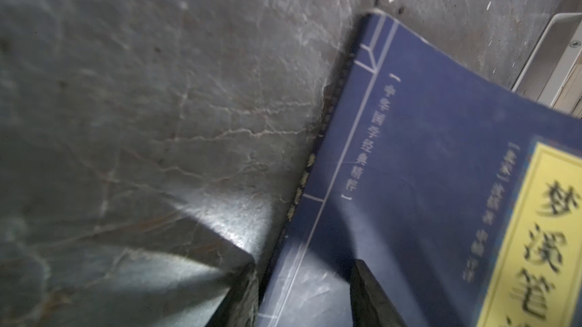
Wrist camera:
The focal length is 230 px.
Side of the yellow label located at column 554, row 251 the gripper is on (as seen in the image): left
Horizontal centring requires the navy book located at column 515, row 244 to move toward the left.
